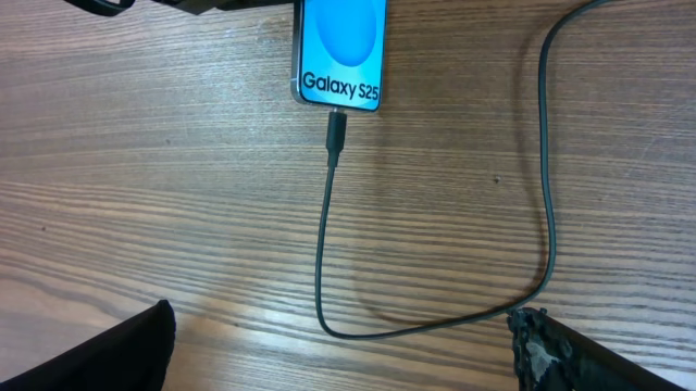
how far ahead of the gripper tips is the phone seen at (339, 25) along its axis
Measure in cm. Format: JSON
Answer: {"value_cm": 15.9}
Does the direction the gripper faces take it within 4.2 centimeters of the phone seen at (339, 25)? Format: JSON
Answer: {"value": false}
